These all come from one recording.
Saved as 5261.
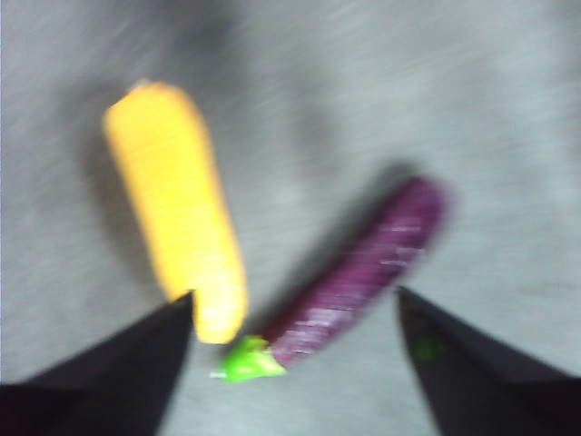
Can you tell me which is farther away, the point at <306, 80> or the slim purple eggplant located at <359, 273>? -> point at <306, 80>
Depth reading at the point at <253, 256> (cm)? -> 25.5
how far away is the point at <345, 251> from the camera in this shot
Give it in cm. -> 26.7
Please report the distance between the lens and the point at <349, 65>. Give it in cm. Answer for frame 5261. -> 28.3
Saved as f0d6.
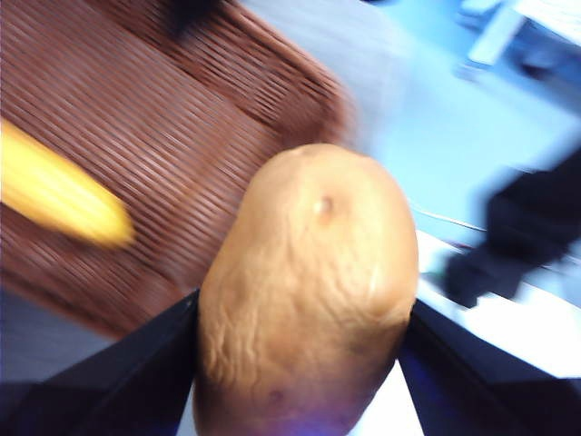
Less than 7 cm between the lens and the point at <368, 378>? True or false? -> False
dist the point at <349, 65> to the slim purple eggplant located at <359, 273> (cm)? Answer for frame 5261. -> 14.5
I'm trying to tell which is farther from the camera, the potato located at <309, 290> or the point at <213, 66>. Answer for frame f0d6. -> point at <213, 66>
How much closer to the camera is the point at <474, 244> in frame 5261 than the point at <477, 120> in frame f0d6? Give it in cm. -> 115.7
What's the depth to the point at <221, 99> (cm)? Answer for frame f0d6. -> 34.9
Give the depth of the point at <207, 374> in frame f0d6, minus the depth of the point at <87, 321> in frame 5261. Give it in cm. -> -12.5
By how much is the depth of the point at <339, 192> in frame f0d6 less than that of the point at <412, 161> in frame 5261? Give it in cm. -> 18.9
